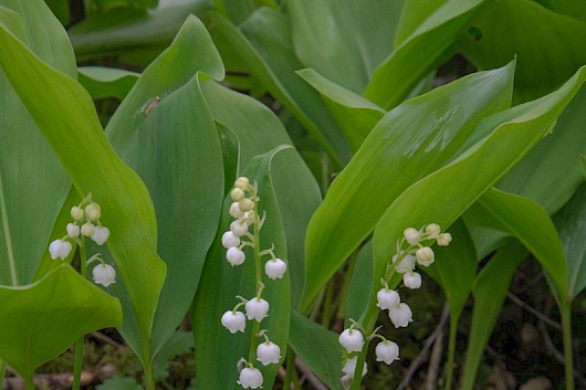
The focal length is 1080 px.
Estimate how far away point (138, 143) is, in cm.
34.2
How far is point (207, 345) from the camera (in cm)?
34.1
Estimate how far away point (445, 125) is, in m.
0.319
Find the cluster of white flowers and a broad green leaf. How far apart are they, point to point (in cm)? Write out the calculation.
Cluster of white flowers: at (273, 271), depth ≈ 29.9 cm
Broad green leaf: at (225, 297), depth ≈ 33.7 cm
Gap in the image plane ≈ 1.6 cm
Depth gap = 33.7 − 29.9 = 3.8 cm
Total distance = √(gap in the image plane² + depth gap²) = √(1.6² + 3.8²) = 4.1 cm
